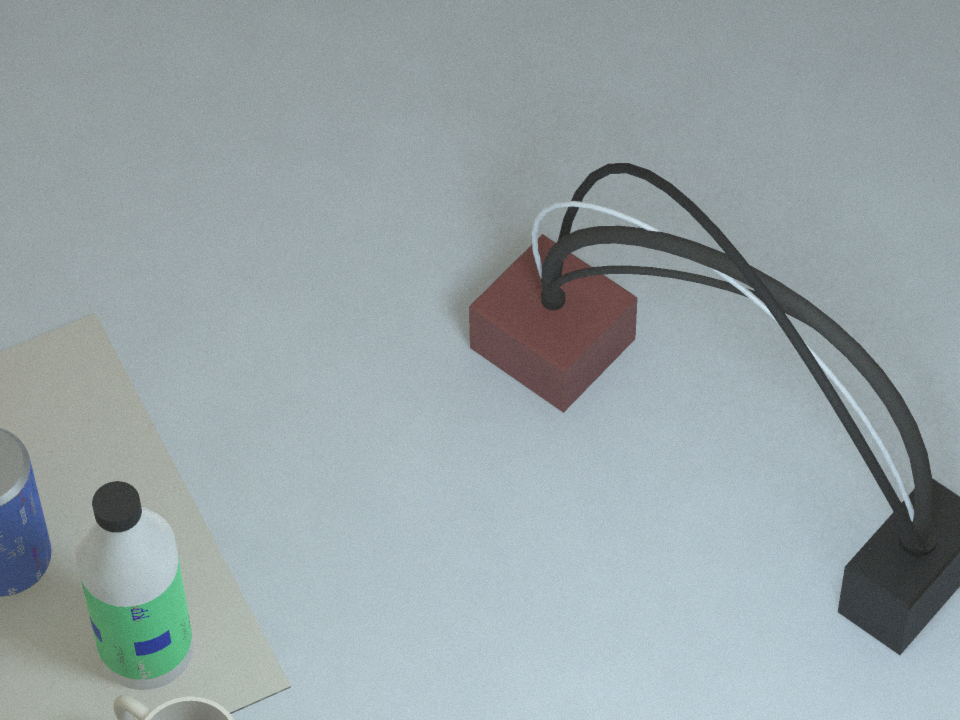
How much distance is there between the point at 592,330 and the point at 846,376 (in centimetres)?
19.0

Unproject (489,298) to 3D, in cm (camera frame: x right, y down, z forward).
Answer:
(0.7, -4.3, 230.9)

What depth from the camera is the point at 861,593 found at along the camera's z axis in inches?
86.11

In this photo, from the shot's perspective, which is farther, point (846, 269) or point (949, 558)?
point (846, 269)

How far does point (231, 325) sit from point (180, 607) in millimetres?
285

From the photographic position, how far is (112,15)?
252.7cm

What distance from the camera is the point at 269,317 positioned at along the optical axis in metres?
2.371

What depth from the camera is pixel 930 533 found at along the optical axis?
2.182m

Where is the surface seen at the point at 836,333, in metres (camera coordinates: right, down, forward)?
(0.225, -0.017, 2.072)

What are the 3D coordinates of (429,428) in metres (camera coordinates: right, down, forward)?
(-0.036, 0.048, 2.317)

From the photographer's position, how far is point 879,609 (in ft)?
7.169

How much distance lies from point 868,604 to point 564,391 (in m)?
0.267

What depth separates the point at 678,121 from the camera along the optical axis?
8.083 feet

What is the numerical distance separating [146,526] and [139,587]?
0.041m

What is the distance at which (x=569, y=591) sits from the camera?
2.243 meters

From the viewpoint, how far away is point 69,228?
7.930 ft

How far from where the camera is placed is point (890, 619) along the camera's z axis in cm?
218.4

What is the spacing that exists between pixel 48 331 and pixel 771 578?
0.551m

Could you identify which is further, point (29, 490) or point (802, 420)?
point (802, 420)

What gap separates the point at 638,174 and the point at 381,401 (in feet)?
1.030
